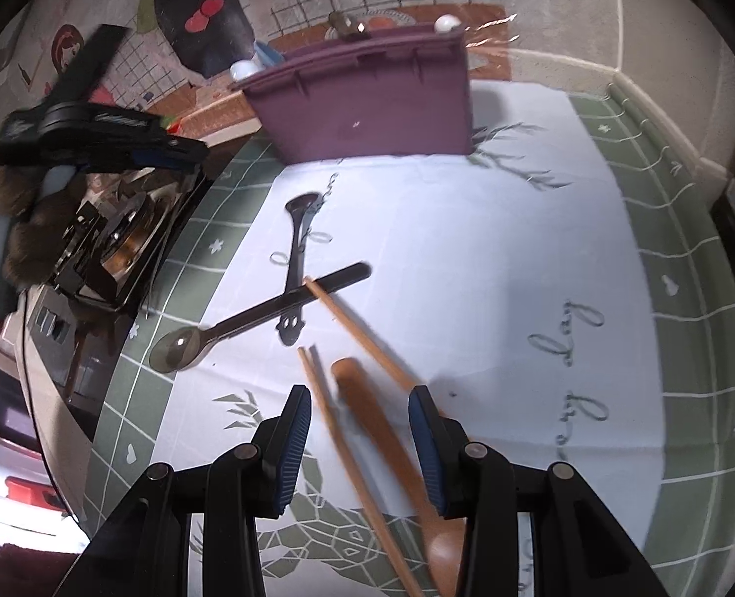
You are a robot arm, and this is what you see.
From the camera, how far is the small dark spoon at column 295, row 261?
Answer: Around 20.3 cm
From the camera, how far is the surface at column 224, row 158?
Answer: Around 33.5 cm
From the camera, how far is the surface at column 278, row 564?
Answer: Around 10.4 cm
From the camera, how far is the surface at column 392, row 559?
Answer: Around 9.7 cm
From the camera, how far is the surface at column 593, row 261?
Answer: Around 14.6 cm
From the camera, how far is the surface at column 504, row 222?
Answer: Around 17.6 cm
